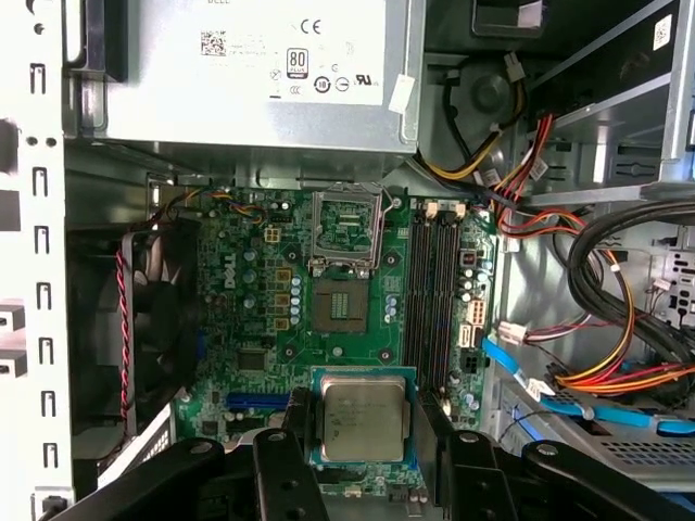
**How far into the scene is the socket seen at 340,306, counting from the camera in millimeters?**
331 mm

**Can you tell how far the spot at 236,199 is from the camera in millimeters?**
320 mm

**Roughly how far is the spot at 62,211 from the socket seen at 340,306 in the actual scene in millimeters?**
204 mm

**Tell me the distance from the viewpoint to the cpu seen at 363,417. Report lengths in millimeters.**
155 mm

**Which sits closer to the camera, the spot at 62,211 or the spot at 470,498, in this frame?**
the spot at 470,498

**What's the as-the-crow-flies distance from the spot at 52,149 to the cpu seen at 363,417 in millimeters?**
153 mm

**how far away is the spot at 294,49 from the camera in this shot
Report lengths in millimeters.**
175 mm

